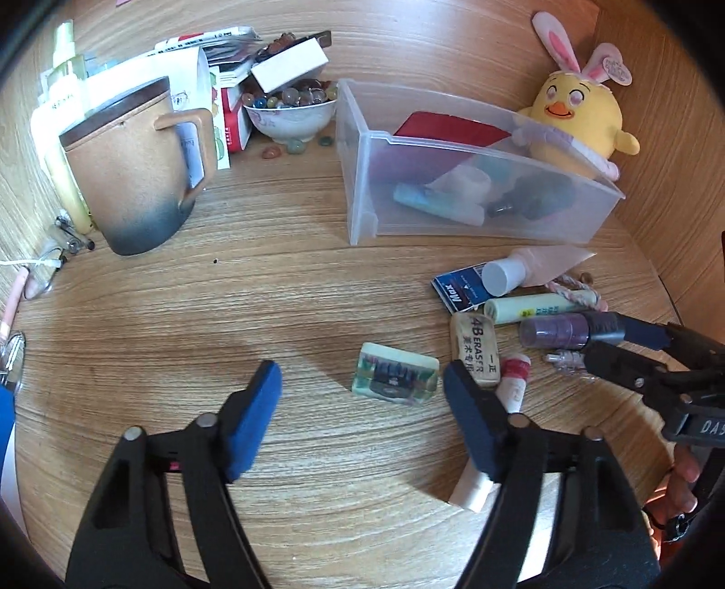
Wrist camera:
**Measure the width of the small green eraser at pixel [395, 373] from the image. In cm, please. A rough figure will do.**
3 centimeters

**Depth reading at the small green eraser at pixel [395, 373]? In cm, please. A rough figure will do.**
11 centimeters

